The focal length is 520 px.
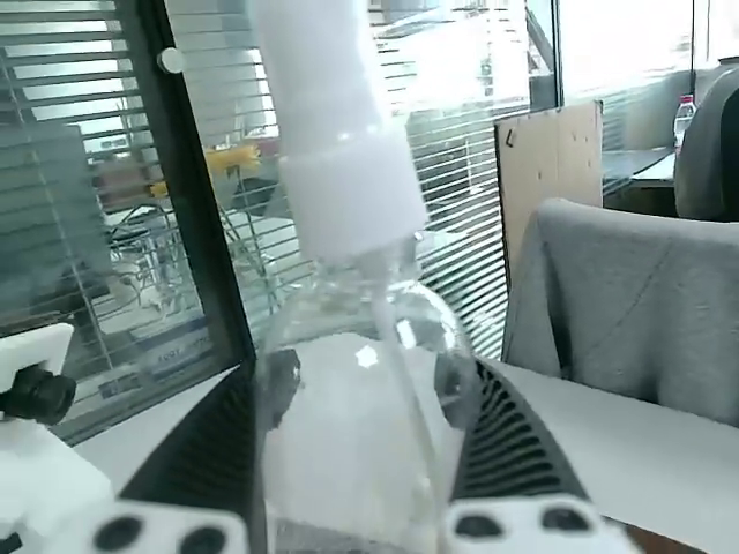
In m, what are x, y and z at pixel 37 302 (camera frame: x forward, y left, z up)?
(0.680, 0.447, -0.033)

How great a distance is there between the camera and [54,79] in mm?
657

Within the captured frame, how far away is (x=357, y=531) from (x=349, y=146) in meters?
0.070

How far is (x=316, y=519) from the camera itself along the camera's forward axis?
9.6cm

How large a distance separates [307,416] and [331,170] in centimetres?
4.6

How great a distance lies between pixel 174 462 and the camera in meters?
0.089

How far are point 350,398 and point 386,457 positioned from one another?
1.3 centimetres

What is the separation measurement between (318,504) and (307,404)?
0.060ft

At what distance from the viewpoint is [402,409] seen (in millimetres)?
97

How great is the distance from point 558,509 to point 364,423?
0.116 feet

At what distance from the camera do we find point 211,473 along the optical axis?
0.290ft

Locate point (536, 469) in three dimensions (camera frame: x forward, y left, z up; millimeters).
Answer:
(89, -27, -33)

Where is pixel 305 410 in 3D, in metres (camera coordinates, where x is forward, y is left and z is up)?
(0.098, 0.014, -0.025)

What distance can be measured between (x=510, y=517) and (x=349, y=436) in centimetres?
3.2

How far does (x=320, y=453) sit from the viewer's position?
9.7 centimetres

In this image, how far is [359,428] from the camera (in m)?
0.096

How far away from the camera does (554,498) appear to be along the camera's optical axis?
82 mm

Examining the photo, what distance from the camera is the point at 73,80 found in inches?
26.31
